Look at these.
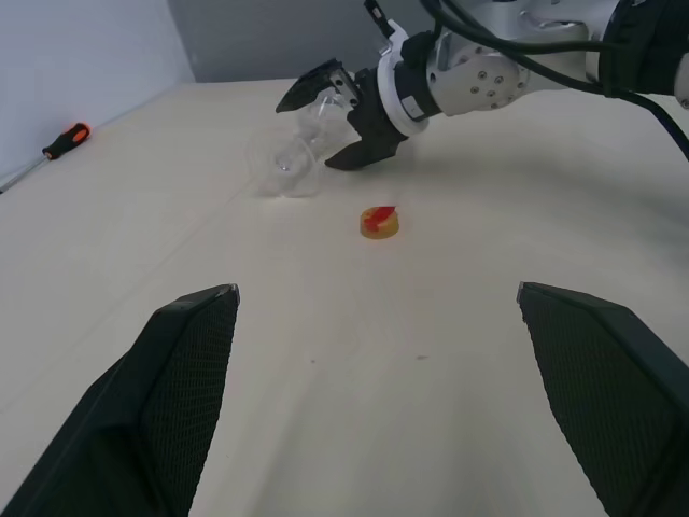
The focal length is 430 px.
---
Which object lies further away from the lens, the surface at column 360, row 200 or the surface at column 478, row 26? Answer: Between the surface at column 360, row 200 and the surface at column 478, row 26, the greater distance from the camera belongs to the surface at column 360, row 200.
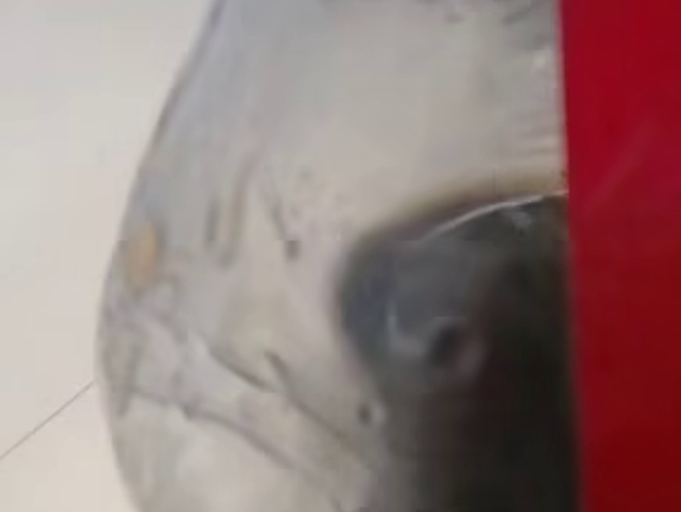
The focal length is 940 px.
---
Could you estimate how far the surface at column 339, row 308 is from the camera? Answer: Along the camera's viewing axis, the surface at column 339, row 308 is 13.4 cm out.
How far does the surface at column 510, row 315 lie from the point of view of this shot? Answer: The surface at column 510, row 315 sits 11.7 cm from the camera.
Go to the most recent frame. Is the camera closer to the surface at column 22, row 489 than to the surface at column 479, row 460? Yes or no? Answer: no
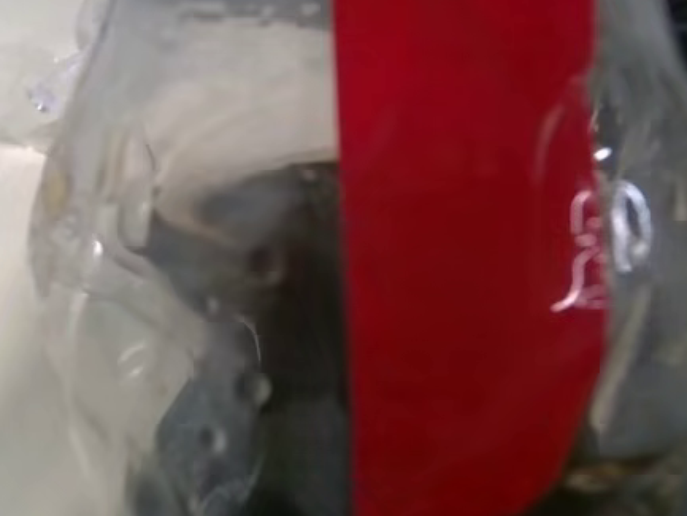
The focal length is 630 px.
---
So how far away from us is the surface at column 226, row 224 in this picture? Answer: The camera sees the surface at column 226, row 224 at a depth of 15.4 cm.
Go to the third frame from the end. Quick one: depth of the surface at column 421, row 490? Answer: The surface at column 421, row 490 appears at a camera distance of 17.5 cm.
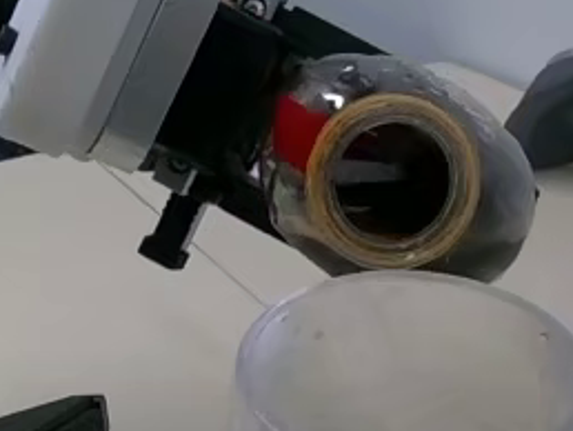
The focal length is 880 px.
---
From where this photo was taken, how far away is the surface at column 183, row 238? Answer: The scene depth at the surface at column 183, row 238 is 23.1 cm.
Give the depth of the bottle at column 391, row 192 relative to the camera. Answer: The depth of the bottle at column 391, row 192 is 17.8 cm.
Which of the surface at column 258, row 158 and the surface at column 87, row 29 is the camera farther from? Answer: Seen from the camera, of the surface at column 258, row 158 and the surface at column 87, row 29 the further one is the surface at column 258, row 158.
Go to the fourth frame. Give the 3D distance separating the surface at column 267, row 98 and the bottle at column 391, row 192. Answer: In the real scene, the surface at column 267, row 98 and the bottle at column 391, row 192 are separated by 4.2 cm, point to point.
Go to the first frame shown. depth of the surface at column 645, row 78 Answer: The surface at column 645, row 78 sits 24.2 cm from the camera.
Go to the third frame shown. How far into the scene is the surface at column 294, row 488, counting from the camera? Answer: The camera is separated from the surface at column 294, row 488 by 12.0 cm.
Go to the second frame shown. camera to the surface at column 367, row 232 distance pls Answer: Looking through the camera, the surface at column 367, row 232 is about 14.3 cm away.
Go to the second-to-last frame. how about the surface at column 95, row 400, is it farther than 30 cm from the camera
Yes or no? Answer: no
